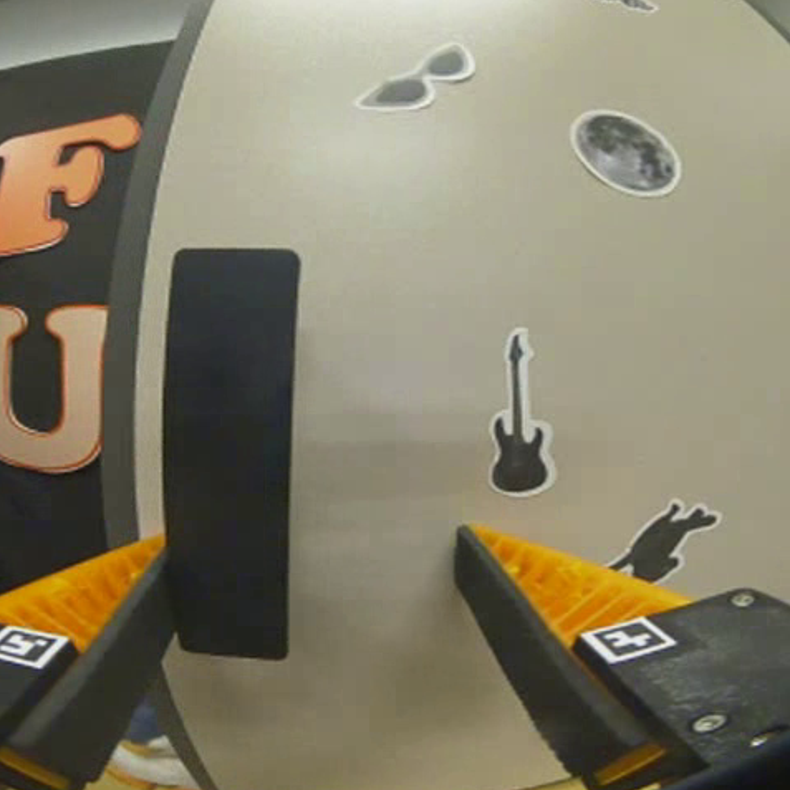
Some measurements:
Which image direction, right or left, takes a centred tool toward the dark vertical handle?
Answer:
left
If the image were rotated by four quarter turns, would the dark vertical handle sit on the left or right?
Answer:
left
